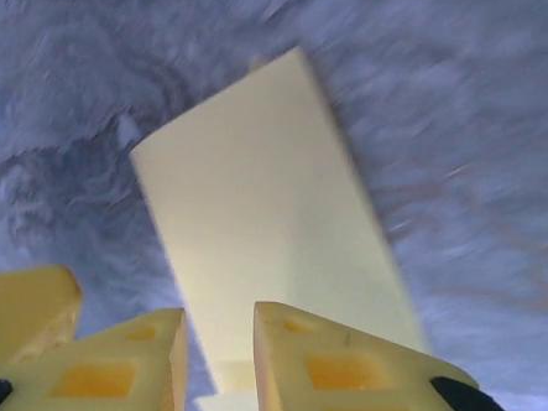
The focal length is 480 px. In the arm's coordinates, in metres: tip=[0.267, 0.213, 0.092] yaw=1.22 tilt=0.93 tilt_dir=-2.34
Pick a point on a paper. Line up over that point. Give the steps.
Paper: pixel (271, 219)
Going straight down, the gripper lands at: (421, 244)
Gap right in the picture ≈ -0.059 m
Gap up in the picture ≈ -0.004 m
Picture right, in the arm's axes = (cos(yaw), sin(yaw)) = (cos(1.22), sin(1.22)) = (0.344, 0.939)
Picture up, in the arm's axes = (-sin(yaw), cos(yaw)) = (-0.939, 0.344)
Move = gap right * picture right + gap up * picture up = -0.059 * (0.344, 0.939) + (-0.004) * (-0.939, 0.344) = (-0.017, -0.057) m
Target = tip + move = (0.267, 0.213) + (-0.017, -0.057) = (0.250, 0.156) m
Length of the move = sqrt((-0.017)^2 + (-0.057)^2) = 0.059 m
Lined up to begin with (within 0.02 m)? 0.059 >= 0.02, so no
